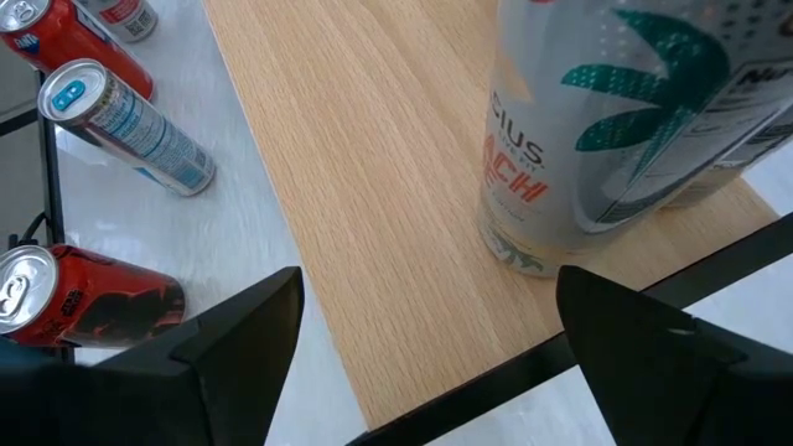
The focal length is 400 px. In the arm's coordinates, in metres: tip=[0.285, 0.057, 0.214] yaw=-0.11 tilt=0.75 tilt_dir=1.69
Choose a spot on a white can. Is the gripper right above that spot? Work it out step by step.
White can: at (582, 136)
Spot straight below the gripper: (454, 324)
Offset right in the picture: about 0.035 m
Offset up in the picture: about 0.022 m
Picture right, in the arm's axes = (cos(yaw), sin(yaw)) = (cos(-0.11), sin(-0.11)) = (0.994, -0.110)
Picture up, in the arm's axes = (-sin(yaw), cos(yaw)) = (0.110, 0.994)
Move = offset right * picture right + offset up * picture up = 0.035 * (0.994, -0.110) + 0.022 * (0.110, 0.994) = (0.037, 0.018) m
New position = tip + move = (0.285, 0.057) + (0.037, 0.018) = (0.322, 0.075) m
Length of the move = sqrt(0.037^2 + 0.018^2) = 0.041 m
Lined up (within 0.02 m)? 0.041 >= 0.02, so no
